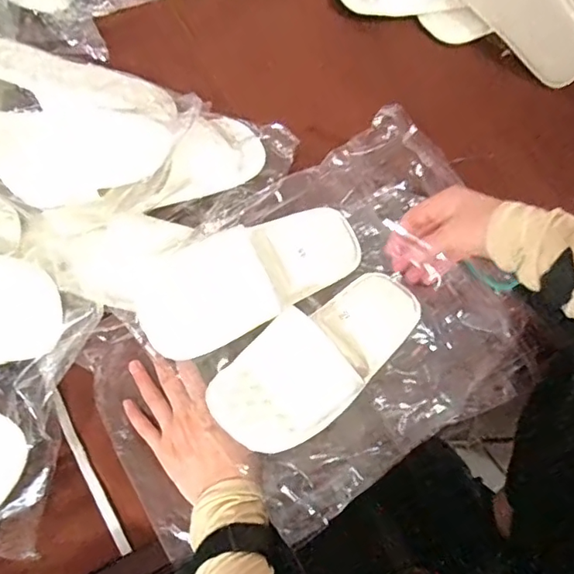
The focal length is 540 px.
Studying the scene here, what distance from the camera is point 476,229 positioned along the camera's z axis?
470mm

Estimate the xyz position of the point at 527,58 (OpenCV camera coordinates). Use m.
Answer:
(0.284, -0.265, 0.681)

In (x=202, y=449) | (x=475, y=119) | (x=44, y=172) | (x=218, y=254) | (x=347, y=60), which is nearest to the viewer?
(x=202, y=449)

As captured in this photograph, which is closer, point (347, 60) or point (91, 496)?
point (91, 496)

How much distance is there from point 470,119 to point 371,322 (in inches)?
11.06

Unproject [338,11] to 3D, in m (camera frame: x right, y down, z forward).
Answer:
(0.063, -0.337, 0.720)

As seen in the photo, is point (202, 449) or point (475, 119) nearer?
point (202, 449)

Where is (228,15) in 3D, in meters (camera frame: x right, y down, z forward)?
(-0.075, -0.338, 0.732)

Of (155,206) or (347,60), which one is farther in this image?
(347,60)

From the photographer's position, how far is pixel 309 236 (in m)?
0.552

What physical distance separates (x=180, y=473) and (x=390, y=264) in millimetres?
289

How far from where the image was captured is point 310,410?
460 millimetres

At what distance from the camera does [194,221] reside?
0.572 m

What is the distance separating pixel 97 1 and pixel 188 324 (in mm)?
465

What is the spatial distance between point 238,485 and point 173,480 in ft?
0.225

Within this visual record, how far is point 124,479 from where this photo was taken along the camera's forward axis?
18.21 inches

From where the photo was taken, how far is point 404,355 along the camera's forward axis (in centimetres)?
49.3

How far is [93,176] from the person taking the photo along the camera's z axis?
55.3cm

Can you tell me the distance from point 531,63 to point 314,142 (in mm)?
284

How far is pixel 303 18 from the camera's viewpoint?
0.725 metres

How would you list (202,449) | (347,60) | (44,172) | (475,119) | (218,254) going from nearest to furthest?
(202,449), (218,254), (44,172), (475,119), (347,60)

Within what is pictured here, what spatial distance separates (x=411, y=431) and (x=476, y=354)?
0.299 feet

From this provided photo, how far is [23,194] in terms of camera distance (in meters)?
0.543
